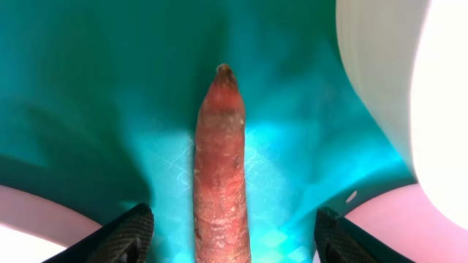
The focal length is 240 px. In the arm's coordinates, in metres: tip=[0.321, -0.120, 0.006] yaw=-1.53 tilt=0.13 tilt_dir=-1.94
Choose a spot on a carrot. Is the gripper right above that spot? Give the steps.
Carrot: pixel (220, 207)
Where the gripper would land: (232, 216)
Gap right in the image ≈ -0.005 m
Gap up in the image ≈ 0.013 m
Image right, in the arm's axes = (cos(yaw), sin(yaw)) = (cos(-1.53), sin(-1.53)) = (0.041, -0.999)
Image up, in the arm's axes = (-sin(yaw), cos(yaw)) = (0.999, 0.041)
Move = gap right × image right + gap up × image up = -0.005 × (0.041, -0.999) + 0.013 × (0.999, 0.041) = (0.013, 0.006) m
Target = tip + move = (0.321, -0.120) + (0.013, 0.006) = (0.334, -0.114) m
Length of the move = √(0.013² + 0.006²) = 0.014 m
Lined up (within 0.02 m)? 0.014 < 0.02, so yes
